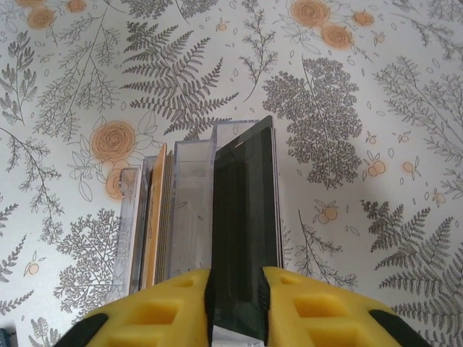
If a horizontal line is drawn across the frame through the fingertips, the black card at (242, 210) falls above it.
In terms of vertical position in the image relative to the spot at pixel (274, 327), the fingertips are further up.
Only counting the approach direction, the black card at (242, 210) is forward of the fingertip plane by 41 mm.
